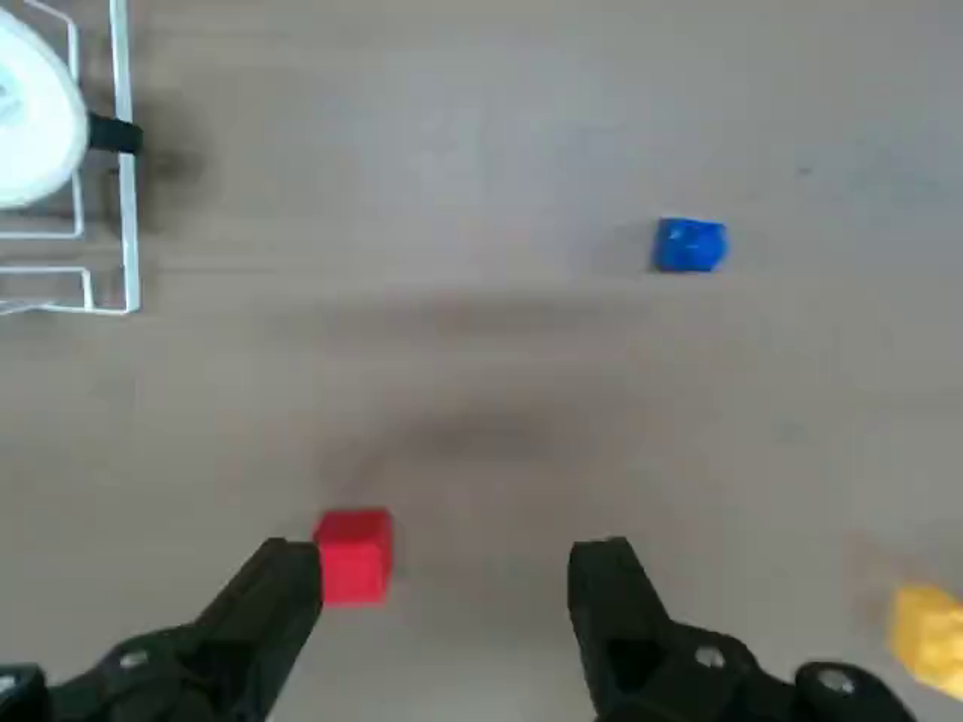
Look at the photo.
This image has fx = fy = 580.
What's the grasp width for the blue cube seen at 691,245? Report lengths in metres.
0.035m.
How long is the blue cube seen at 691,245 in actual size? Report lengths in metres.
0.050m.
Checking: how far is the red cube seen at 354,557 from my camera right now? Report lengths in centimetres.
39.1cm.
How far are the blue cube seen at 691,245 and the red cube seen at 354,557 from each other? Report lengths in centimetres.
30.0cm.
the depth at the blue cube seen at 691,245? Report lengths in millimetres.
366mm.
